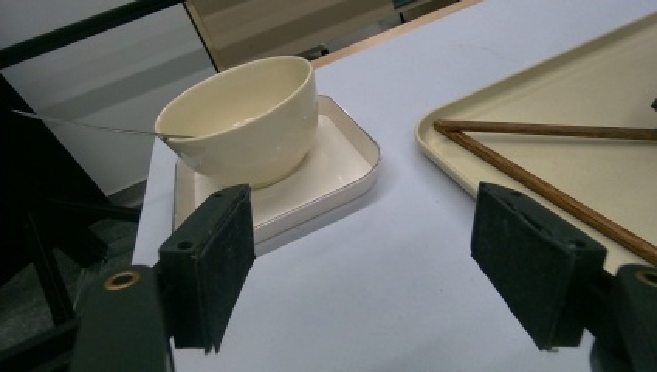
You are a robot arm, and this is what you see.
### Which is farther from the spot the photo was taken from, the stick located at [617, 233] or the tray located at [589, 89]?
The tray.

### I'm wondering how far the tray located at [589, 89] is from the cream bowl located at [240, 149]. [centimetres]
About 25.2 cm.

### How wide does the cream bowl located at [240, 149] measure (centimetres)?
About 9.8 cm.

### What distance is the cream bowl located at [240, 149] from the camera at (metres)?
About 0.210 m.

